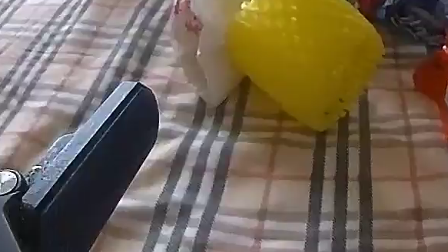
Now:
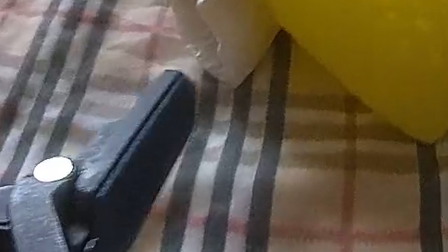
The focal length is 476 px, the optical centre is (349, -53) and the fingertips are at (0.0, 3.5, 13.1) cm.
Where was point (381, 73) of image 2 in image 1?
[288, 92]
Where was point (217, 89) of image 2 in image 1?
[205, 107]
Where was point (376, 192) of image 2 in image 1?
[289, 156]
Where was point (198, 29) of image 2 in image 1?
[197, 76]
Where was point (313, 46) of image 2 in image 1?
[259, 82]
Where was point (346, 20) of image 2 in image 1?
[269, 57]
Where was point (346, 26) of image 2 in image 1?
[269, 60]
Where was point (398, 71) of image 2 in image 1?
[295, 82]
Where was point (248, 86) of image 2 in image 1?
[223, 106]
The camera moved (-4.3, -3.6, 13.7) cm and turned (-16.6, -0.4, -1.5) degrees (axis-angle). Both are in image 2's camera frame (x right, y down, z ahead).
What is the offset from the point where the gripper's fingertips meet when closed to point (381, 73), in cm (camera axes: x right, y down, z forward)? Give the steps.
Match in image 1: (288, 92)
Lens distortion: small
Corrected for the turn = (288, 92) rotated by (16.6, 0.4, 1.5) degrees = (292, -52)
Shift in y = -52 − 73 = -125 px
Pixels from centre = -52 − (-53) = 1 px
Depth = (focal length × move down − pixels from centre × move ahead) ÷ shift = (476 × (-3.6) − 1 × 13.7) ÷ (-125) = (-1713.6 − 13.7) ÷ (-125) = -1727.3 ÷ (-125) = 13.8 cm
Right of the camera = (x − centre x) × depth ÷ focal length = (381 − 349) × 13.8 ÷ 476 = 0.9 cm
Down from the camera = (y − centre y) × depth ÷ focal length = (73 − (-53)) × 13.8 ÷ 476 = 3.7 cm
From the fingertips = (right, down, depth) − fingertips = (0.9, 3.7, 13.8) − (0.0, 3.5, 13.1) = (0.9, 0.2, 0.7) cm
Is that point where the fingertips would close? maybe
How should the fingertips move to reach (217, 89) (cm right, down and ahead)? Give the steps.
Match in image 1: (205, 107)
Lens distortion: too large to triangulate
Depth by eye ≈ 16.3 cm
Right of the camera ≈ -4.8 cm
Down from the camera ≈ 5.2 cm
From the fingertips = (right, down, depth) − fingertips = (-4.8, 5.2, 16.3) − (0.0, 3.5, 13.1) = (-4.8, 1.7, 3.2) cm
Is that point where the fingertips would close? no
